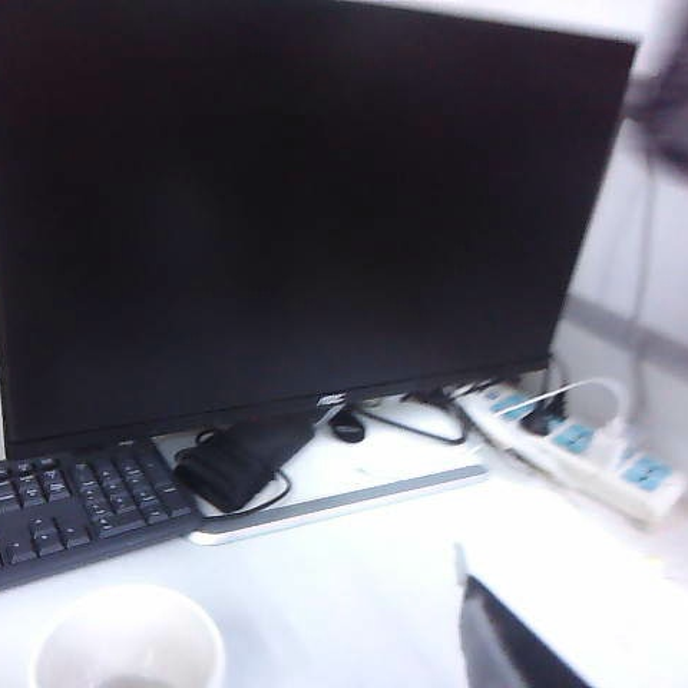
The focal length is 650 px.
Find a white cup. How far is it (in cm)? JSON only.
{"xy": [126, 637], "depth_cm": 33.1}
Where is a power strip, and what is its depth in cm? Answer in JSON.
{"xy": [637, 483], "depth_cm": 72.2}
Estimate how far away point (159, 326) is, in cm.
47.4
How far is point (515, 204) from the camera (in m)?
0.573
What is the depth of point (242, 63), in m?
0.420
